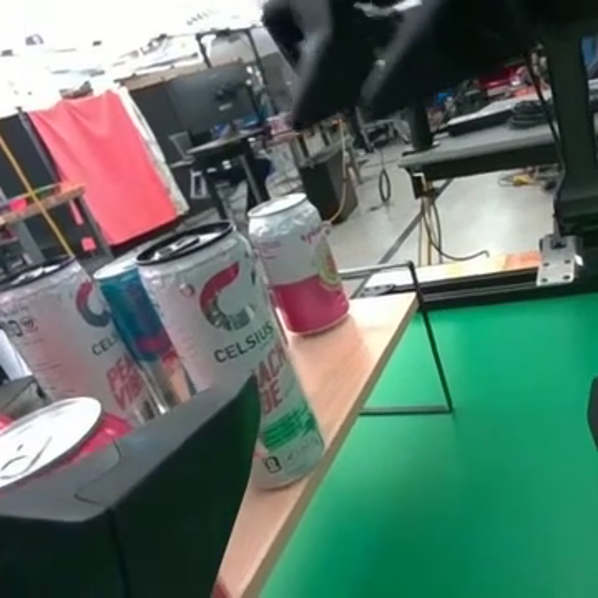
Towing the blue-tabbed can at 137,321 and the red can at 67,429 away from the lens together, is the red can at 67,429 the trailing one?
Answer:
Yes
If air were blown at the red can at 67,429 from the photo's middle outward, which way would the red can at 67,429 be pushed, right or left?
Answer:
Left
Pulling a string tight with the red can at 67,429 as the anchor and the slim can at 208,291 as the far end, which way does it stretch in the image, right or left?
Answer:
Right
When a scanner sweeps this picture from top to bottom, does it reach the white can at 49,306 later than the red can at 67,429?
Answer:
No
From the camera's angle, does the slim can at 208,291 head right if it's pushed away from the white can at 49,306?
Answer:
Yes
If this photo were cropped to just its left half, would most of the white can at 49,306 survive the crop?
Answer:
Yes
